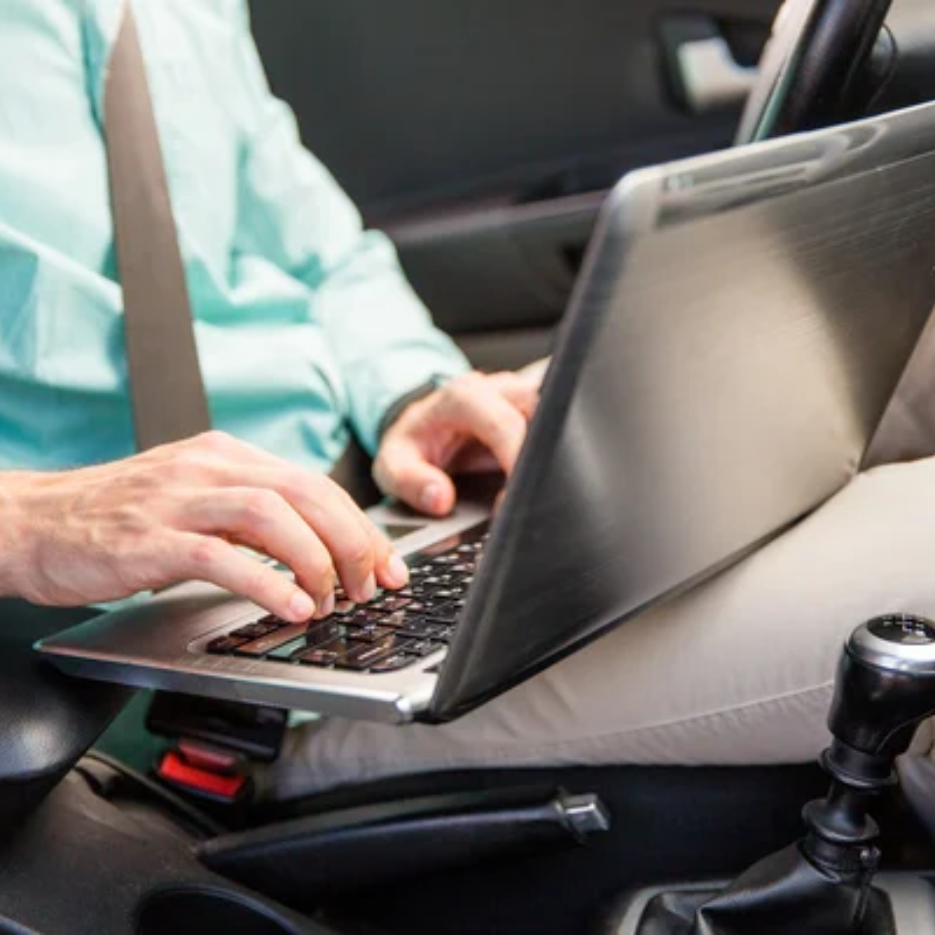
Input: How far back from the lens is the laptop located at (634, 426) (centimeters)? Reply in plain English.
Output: The camera is 90.2 cm from the laptop located at (634, 426).
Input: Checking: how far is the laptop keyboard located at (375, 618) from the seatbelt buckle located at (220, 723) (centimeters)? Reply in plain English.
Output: Just about 16.9 cm.
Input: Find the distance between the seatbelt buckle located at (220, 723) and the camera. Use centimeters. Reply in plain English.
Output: I'd say 117.8 cm.
